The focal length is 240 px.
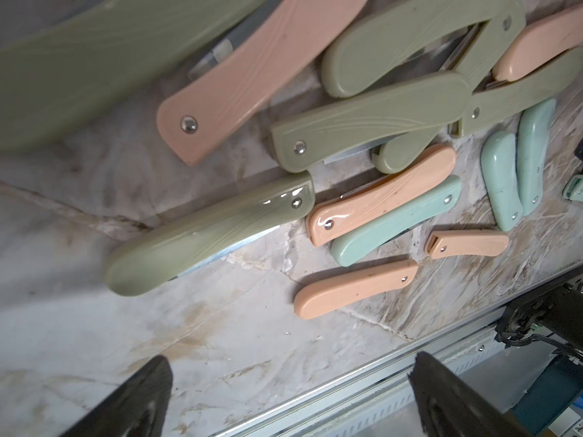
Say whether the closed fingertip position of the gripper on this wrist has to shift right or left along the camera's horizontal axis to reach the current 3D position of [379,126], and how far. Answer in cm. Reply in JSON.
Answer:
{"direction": "right", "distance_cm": 4.0}

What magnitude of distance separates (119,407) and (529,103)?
24.3cm

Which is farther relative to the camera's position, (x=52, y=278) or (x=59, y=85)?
(x=52, y=278)

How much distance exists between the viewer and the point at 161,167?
0.099 meters

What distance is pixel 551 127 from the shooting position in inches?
7.57

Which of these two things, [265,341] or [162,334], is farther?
[265,341]

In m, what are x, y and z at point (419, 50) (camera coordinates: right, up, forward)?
(0.057, 0.070, 0.112)

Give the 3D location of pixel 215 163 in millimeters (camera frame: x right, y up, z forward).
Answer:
(-33, 22, 106)

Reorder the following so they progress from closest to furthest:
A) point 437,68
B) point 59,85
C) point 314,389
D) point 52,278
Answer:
point 59,85 < point 52,278 < point 437,68 < point 314,389

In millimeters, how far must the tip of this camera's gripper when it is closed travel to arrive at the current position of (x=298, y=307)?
58

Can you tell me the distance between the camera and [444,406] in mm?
72

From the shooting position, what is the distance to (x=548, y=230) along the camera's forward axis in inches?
10.58

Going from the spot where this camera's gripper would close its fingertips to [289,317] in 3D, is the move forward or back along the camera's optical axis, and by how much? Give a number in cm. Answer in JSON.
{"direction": "forward", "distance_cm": 7.1}

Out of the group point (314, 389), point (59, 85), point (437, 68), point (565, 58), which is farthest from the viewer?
point (314, 389)

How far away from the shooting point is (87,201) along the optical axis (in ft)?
0.307

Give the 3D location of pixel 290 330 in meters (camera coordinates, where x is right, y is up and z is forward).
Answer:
(-0.001, -0.074, 0.170)

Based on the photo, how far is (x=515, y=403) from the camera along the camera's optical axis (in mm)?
659

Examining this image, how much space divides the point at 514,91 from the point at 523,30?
28mm

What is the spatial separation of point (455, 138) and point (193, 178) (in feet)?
0.490

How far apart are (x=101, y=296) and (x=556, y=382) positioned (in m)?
0.938

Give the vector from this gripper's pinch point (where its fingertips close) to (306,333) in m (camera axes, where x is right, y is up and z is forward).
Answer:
(0.011, -0.026, 0.085)

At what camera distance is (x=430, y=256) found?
7.45 inches

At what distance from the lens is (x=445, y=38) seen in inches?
4.59

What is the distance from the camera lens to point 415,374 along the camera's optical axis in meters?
0.090

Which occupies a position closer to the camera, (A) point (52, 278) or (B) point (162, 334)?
(A) point (52, 278)

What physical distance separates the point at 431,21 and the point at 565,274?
446 millimetres

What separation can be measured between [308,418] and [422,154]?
24.0 centimetres
